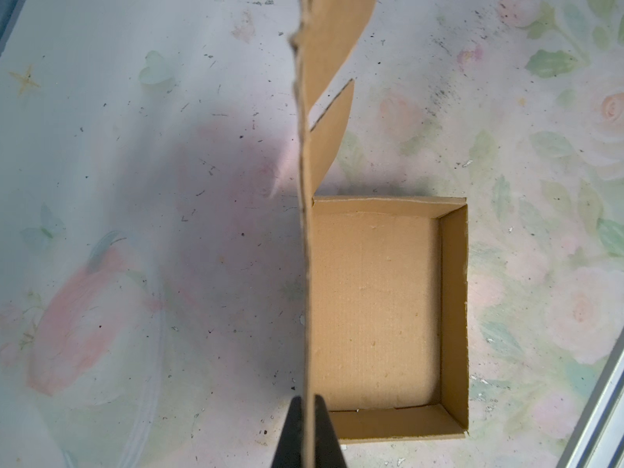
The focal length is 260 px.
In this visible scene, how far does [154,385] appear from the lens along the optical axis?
0.266 m

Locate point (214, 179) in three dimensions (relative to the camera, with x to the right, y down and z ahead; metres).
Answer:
(-0.104, -0.052, 0.280)

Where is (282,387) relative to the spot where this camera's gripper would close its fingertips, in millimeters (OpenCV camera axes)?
(-28, 94, 178)

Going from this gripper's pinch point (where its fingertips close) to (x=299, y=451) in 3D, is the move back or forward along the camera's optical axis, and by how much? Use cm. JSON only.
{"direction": "back", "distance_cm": 2.6}

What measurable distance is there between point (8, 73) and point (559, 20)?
57.8 centimetres

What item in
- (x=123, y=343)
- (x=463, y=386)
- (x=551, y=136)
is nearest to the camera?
(x=463, y=386)

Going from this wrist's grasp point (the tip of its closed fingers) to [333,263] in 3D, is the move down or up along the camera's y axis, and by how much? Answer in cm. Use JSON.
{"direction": "up", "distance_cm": 2.8}

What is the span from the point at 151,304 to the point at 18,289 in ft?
0.478

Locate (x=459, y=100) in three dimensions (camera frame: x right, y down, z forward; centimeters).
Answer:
(15.4, -12.9, 29.0)

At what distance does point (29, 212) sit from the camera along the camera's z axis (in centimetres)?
27.5

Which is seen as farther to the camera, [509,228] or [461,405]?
[509,228]

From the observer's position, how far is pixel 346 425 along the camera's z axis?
0.243 m

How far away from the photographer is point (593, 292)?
28.1 centimetres

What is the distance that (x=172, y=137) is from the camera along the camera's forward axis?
0.282 meters

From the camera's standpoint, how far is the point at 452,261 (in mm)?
264

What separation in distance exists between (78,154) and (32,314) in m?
0.168

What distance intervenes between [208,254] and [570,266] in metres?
0.383

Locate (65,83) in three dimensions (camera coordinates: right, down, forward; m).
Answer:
(-0.261, -0.148, 0.284)

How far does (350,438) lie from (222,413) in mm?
136

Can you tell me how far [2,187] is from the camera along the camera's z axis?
0.907ft

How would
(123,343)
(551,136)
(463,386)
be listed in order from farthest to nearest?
1. (551,136)
2. (123,343)
3. (463,386)

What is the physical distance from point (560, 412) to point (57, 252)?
561mm

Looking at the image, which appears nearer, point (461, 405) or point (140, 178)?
point (461, 405)

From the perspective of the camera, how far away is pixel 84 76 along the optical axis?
0.285m

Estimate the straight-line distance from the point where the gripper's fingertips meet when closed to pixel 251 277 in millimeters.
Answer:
195

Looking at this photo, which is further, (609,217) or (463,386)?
(609,217)

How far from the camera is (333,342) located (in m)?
0.265
